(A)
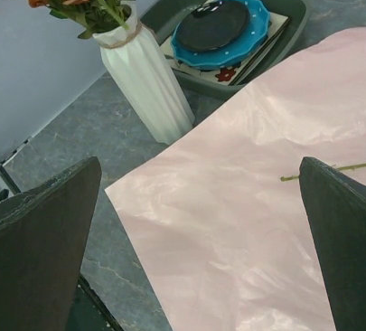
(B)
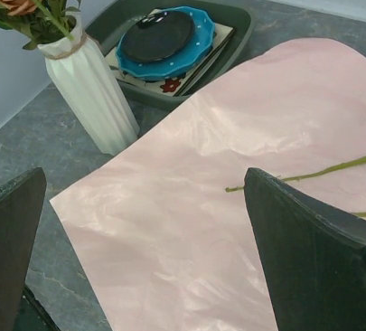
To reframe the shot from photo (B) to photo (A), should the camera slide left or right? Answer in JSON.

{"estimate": "left"}

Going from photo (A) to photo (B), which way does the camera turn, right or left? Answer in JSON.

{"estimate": "right"}

